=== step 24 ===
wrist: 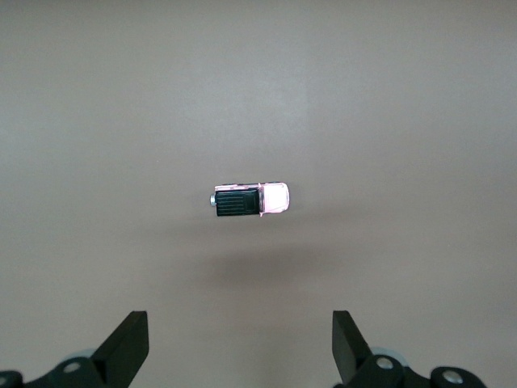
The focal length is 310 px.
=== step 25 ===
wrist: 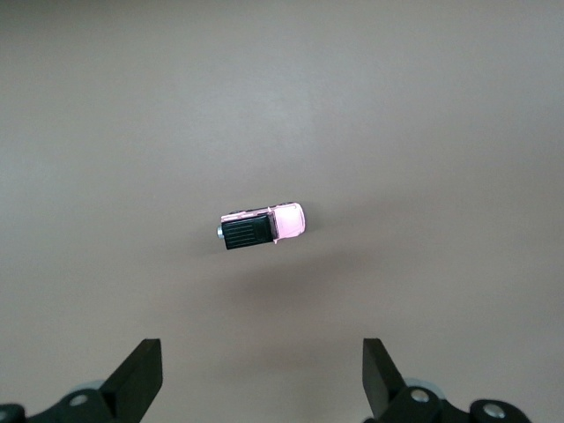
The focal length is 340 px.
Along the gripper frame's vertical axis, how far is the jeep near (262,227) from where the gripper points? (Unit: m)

up by 0.014 metres

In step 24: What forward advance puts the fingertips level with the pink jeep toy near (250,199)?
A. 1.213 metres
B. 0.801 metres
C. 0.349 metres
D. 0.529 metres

C

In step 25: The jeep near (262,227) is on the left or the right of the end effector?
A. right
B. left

B

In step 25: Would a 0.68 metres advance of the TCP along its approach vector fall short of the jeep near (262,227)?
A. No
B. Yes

A

